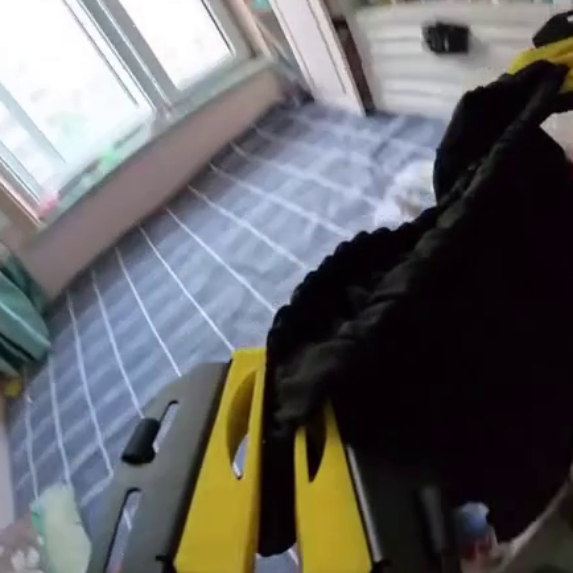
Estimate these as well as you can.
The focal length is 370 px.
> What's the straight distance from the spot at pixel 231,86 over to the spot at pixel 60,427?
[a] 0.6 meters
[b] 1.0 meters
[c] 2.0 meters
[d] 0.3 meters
[c] 2.0 meters
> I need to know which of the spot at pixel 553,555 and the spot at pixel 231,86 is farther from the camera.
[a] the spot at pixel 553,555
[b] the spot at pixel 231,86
[b] the spot at pixel 231,86
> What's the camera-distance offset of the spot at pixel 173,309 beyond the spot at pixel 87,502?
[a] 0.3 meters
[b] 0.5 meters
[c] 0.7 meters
[b] 0.5 meters
